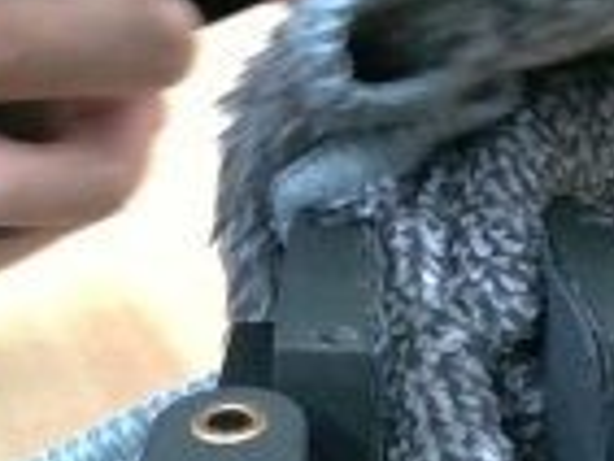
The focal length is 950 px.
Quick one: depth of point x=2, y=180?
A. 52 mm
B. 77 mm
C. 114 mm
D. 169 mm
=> D
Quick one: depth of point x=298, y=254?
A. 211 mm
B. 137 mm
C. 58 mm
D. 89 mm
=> D
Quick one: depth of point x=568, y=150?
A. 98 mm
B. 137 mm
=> A
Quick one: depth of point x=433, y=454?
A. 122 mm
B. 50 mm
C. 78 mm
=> C
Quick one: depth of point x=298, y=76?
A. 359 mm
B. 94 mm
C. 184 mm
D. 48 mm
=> B
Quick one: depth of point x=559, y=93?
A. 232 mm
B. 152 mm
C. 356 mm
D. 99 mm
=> D
